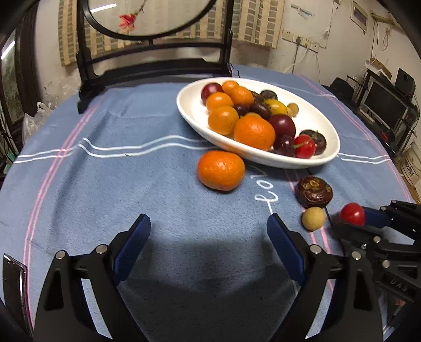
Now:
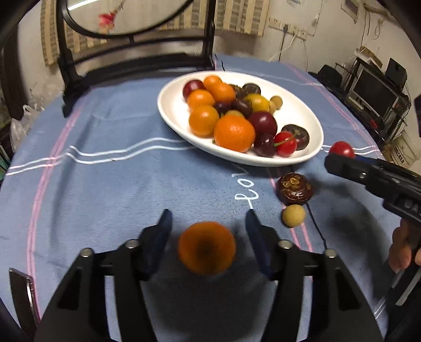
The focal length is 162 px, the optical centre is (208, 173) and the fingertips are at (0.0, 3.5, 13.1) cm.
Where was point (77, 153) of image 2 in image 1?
[90, 146]
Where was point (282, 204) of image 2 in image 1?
[301, 207]
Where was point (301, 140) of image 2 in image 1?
[319, 144]
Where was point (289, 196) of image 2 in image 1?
[309, 198]
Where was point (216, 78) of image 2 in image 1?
[234, 83]
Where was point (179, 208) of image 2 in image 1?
[195, 206]
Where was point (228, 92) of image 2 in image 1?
[247, 96]
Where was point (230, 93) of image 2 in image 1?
[249, 97]
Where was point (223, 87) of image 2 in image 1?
[242, 91]
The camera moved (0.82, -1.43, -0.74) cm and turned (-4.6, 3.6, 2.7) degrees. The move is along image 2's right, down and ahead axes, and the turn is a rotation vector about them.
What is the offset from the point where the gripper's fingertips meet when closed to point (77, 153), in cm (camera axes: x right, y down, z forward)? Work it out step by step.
Match in image 1: (90, 146)
Lens distortion: noticeable, but triangulation still works here
With the camera's turn undone = (90, 146) rotated by (4.6, -3.6, -2.7) degrees = (70, 137)
Shift in y = 137 - 153 = -16 px
Pixels from centre = 137 - 173 = -36 px
Depth = (focal length · move down - pixels from centre · move ahead) / shift = (162 · (-1.43) - (-36) · (-0.74)) / (-16) = (-231.66 - 26.64) / (-16) = -258.3 / (-16) = 16.1 cm
Right of the camera ≈ -17.3 cm
Down from the camera ≈ -2.7 cm
From the fingertips = (right, down, depth) - fingertips = (-17.3, -2.7, 16.1) - (0.0, 3.5, 13.1) = (-17.3, -6.2, 3.0) cm
Is that point where the fingertips would close? no
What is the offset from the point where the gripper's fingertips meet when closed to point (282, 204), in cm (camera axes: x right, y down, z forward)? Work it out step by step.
Match in image 1: (301, 207)
Lens distortion: noticeable, but triangulation still works here
With the camera's turn undone = (301, 207) rotated by (4.6, -3.6, -2.7) degrees = (288, 189)
Shift in y = 189 - 204 = -15 px
Pixels from centre = 189 - 173 = 16 px
Depth = (focal length · move down - pixels from centre · move ahead) / shift = (162 · (-1.43) - 16 · (-0.74)) / (-15) = (-231.66 - (-11.84)) / (-15) = -219.82 / (-15) = 14.7 cm
Right of the camera ≈ 7.4 cm
Down from the camera ≈ 3.1 cm
From the fingertips = (right, down, depth) - fingertips = (7.4, 3.1, 14.7) - (0.0, 3.5, 13.1) = (7.4, -0.4, 1.6) cm
Is that point where the fingertips would close? no
